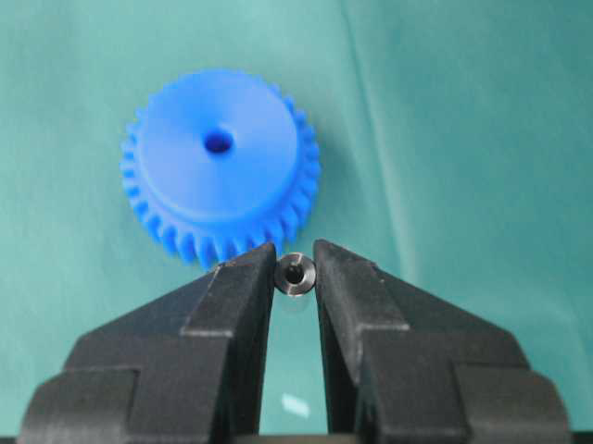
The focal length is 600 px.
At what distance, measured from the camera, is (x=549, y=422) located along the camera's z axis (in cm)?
7.2

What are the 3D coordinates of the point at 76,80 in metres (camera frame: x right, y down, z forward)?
(-0.103, -0.072, 0.286)

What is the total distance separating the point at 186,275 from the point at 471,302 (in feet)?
0.40

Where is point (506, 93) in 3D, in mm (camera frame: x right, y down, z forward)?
(102, -66, 288)

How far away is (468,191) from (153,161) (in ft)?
0.46

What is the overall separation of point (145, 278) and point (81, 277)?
0.03 metres

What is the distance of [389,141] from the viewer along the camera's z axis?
27.9cm

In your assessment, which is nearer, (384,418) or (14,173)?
(384,418)

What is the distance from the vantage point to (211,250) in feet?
0.80

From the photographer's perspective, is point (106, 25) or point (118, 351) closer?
point (118, 351)

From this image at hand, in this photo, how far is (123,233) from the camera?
26.4cm

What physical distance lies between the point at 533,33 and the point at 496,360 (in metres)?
0.26

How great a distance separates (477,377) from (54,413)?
5.4cm

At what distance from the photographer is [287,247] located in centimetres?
26.3

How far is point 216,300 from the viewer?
0.10 m

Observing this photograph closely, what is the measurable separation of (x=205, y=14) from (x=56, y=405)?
0.26m

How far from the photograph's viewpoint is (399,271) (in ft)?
0.85

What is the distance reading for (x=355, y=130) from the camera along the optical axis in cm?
28.1

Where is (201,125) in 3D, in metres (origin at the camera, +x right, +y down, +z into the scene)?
(-0.037, -0.043, 0.247)

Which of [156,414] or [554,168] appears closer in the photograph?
[156,414]

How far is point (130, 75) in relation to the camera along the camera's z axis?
11.31 inches
